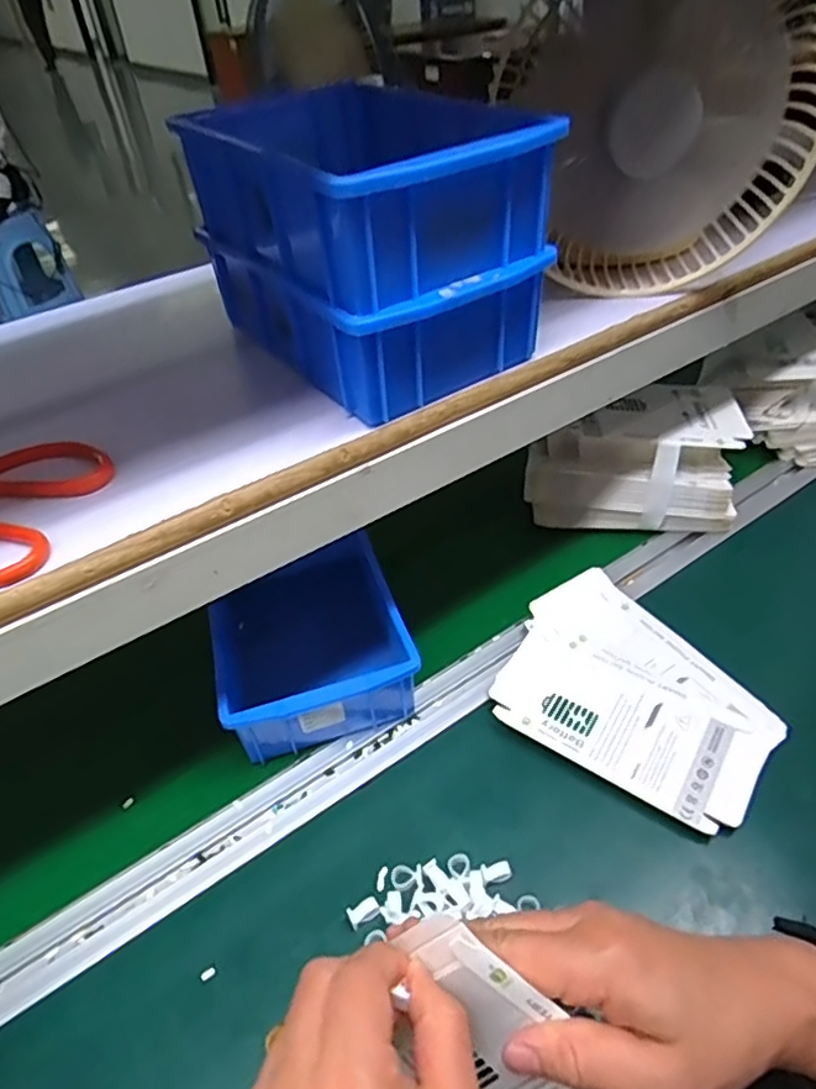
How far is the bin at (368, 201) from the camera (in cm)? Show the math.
Opposite edges: (196, 199), (568, 128)
Actual size ~ 20.4 cm
Size in the image = sqrt((568 - 196)**2 + (199 - 128)**2) = 379 px
Focal length ~ 690 px
Distance from the camera = focal length * actual size / size in the image = 690 * 20.4 / 379 = 37.1 cm
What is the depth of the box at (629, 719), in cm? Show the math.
Opposite edges: (510, 658), (752, 793)
Actual size ~ 19.2 cm
Size in the image = sqrt((752 - 510)**2 + (793 - 658)**2) = 277 px
Distance from the camera = focal length * actual size / size in the image = 690 * 19.2 / 277 = 47.8 cm
